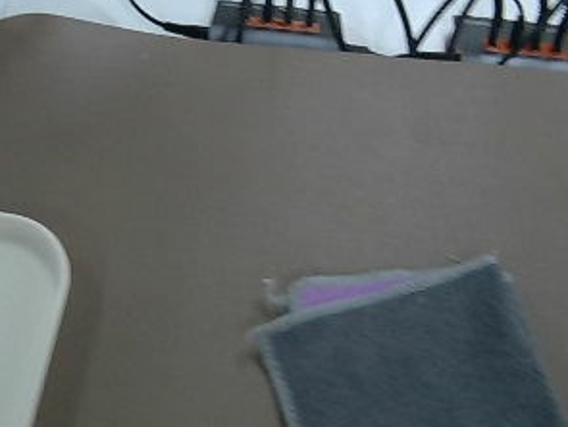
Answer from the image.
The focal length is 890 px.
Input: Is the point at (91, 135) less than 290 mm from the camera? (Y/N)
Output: N.
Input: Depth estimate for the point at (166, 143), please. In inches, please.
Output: About 18.8 in.
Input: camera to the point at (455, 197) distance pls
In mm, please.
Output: Roughly 479 mm.
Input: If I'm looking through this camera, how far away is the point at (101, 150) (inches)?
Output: Maybe 18.5 in.
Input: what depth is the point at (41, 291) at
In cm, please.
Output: Roughly 43.0 cm.
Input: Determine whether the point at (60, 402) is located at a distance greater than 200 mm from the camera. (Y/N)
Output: Y.
